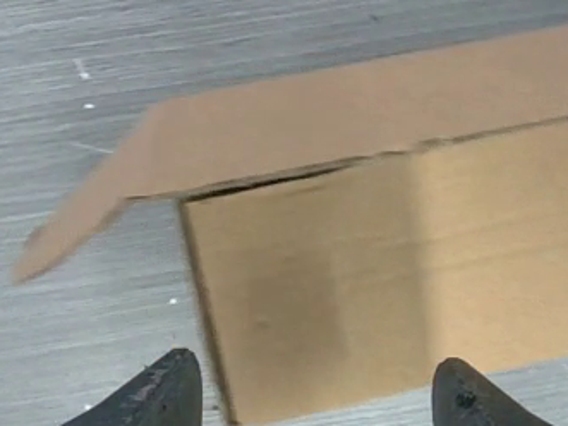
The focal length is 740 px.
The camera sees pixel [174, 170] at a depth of 14.6 cm.
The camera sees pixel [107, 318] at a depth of 37.0 cm.
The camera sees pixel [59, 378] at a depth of 37.1 cm.
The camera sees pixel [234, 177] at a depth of 13.7 cm.
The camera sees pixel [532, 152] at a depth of 18.2 cm.
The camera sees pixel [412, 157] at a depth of 18.2 cm.
